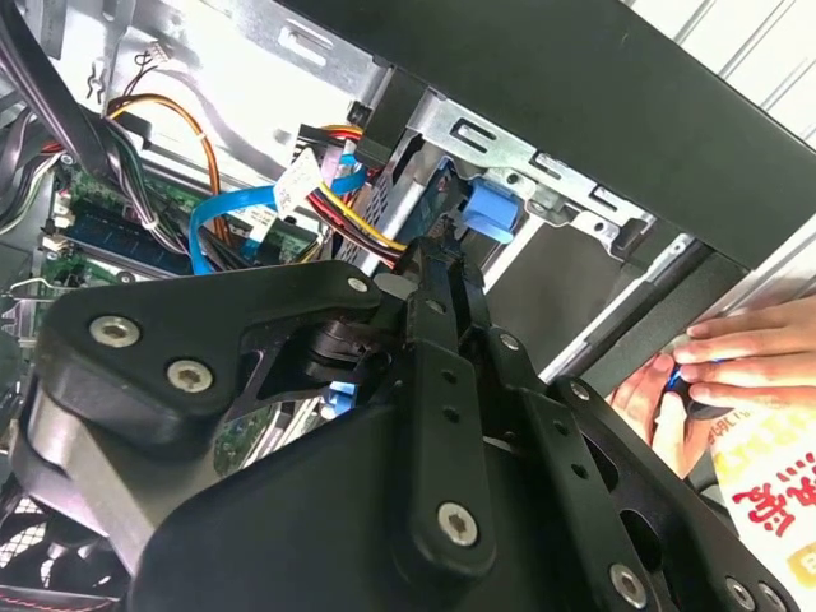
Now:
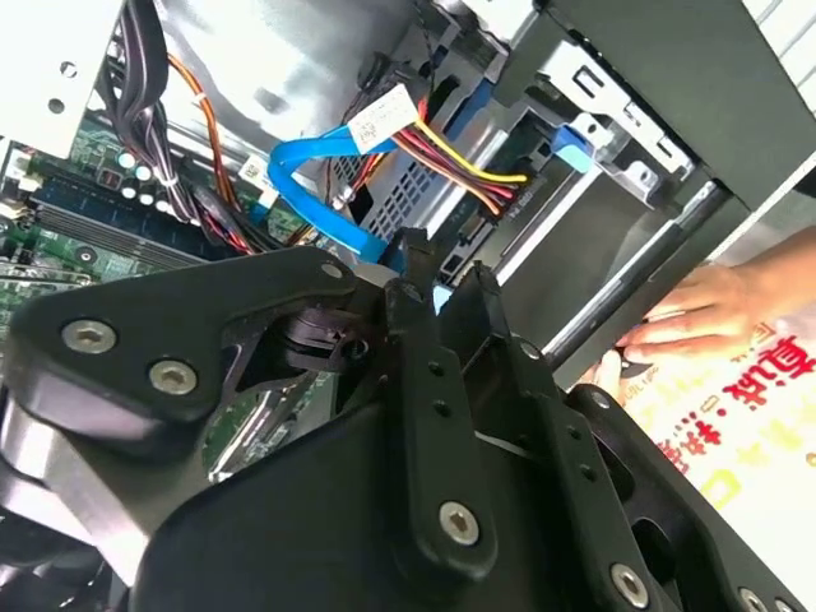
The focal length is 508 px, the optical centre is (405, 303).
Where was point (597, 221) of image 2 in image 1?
[583, 266]
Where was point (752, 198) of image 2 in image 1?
[745, 256]
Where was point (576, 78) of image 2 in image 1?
[457, 132]
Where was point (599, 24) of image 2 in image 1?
[461, 76]
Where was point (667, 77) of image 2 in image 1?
[574, 124]
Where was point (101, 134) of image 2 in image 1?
hidden
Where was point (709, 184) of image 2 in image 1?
[684, 237]
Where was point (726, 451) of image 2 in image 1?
out of view
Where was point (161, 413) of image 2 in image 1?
on the gripper
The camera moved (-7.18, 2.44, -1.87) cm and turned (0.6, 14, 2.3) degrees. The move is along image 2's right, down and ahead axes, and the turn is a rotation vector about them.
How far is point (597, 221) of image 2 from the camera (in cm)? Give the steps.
In image 1: (583, 266)
Lens distortion: small
Corrected for the turn = (583, 266) rotated by (-0.6, -14, -2.3) degrees = (451, 269)
Shift in x = 451 - 597 = -146 px
Pixels from centre = 451 - 405 = 46 px
Depth = (focal length * move right - pixels from centre * move ahead) / shift = (508 * (-7.18) - 46 * (-1.87)) / (-146) = (-3647.44 - (-86.02)) / (-146) = -3561.42 / (-146) = 24.4 cm
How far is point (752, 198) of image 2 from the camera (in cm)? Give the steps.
In image 1: (745, 256)
Lens distortion: small
Corrected for the turn = (745, 256) rotated by (-0.6, -14, -2.3) degrees = (586, 257)
Shift in x = 586 - 752 = -166 px
Pixels from centre = 586 - 405 = 181 px
Depth = (focal length * move right - pixels from centre * move ahead) / shift = (508 * (-7.18) - 181 * (-1.87)) / (-166) = (-3647.44 - (-338.47)) / (-166) = -3308.97 / (-166) = 19.9 cm
